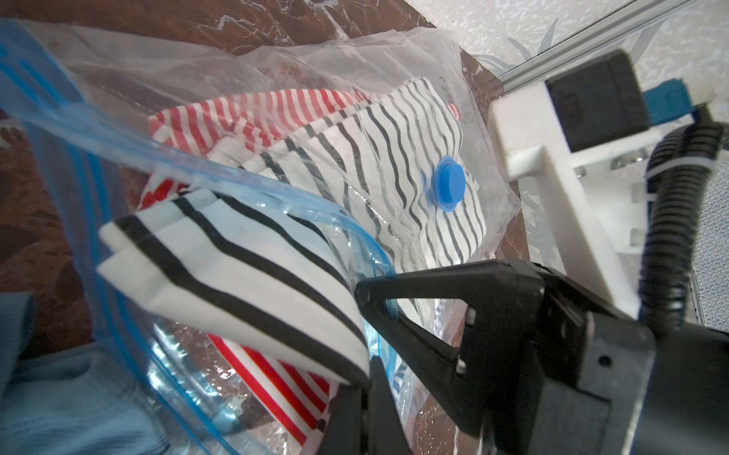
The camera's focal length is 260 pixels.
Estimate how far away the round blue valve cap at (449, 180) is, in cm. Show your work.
True size ≈ 5.9 cm
Opposite edges: (447, 155), (452, 210)
Size in the image = √((452 − 447)² + (210 − 155)²) = 55 px
Distance = focal length × true size ÷ size in the image = 260 × 5.9 ÷ 55 = 27.9 cm
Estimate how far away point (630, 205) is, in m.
0.099
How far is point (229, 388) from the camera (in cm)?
15.1
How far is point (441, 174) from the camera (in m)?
0.272
